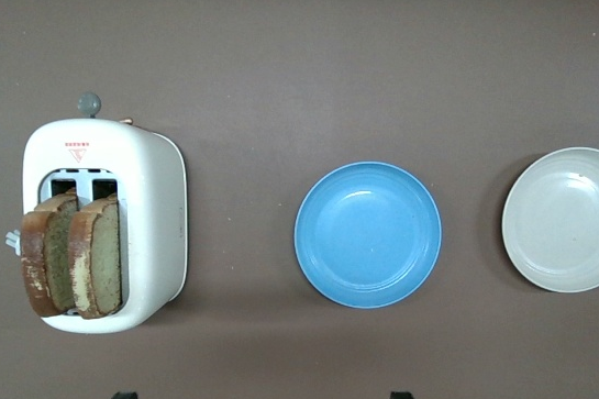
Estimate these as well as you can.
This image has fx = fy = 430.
If the white toaster were shoved to the left across the picture, would it head toward the middle or the edge? the edge
Which way should a virtual pan shift the view, left or right, so that the white toaster drifts toward the edge? right
